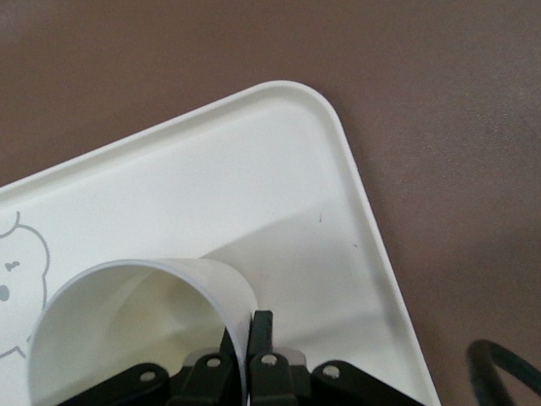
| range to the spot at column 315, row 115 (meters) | 0.196 |
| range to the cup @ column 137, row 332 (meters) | 0.188 |
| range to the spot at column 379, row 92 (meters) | 0.197 |
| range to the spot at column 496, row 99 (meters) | 0.186 |
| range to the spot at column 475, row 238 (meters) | 0.186 |
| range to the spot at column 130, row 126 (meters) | 0.221 |
